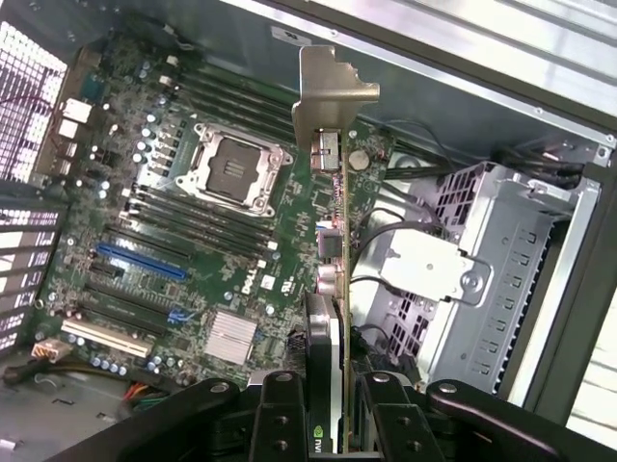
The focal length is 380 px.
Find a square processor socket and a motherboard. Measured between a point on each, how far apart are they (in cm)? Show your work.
Square processor socket: pixel (232, 173), depth ≈ 37.5 cm
Motherboard: pixel (180, 273), depth ≈ 37.3 cm
Gap in the image plane ≈ 11.1 cm
Depth gap = 37.5 - 37.3 = 0.2 cm
Total distance = sqrt(gap in the image plane^2 + depth gap^2) = sqrt(11.1^2 + 0.2^2) = 11.1 cm
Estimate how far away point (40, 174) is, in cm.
34.3
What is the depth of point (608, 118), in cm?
23.9
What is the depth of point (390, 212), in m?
0.343
